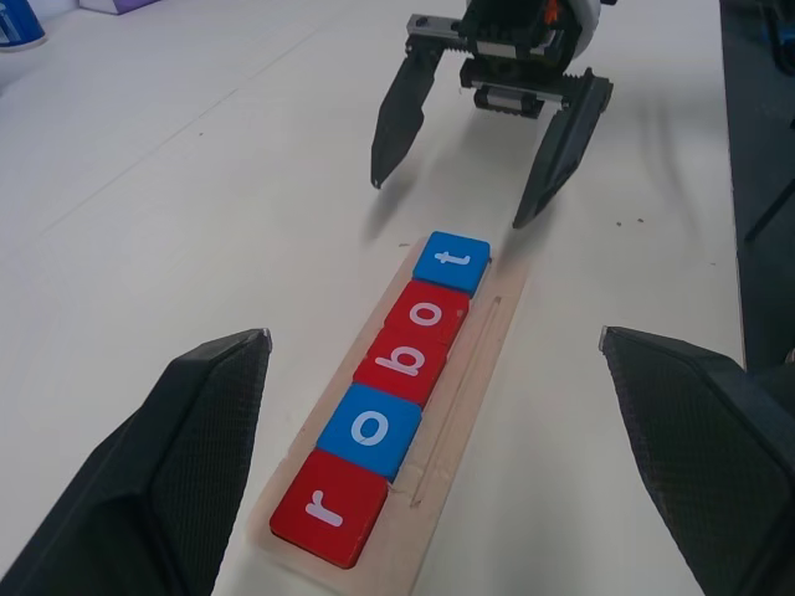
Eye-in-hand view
[request] Find the true width of the blue block at (370, 428). Reply in plain English.
[reply] Close to 3.1 cm.
[request] width of the red tile at (401, 365)? Reply in plain English.
[reply] I'd put it at 3.2 cm.
[request] How broad is the red block at (327, 512)? Reply in plain English.
[reply] 3.1 cm wide.
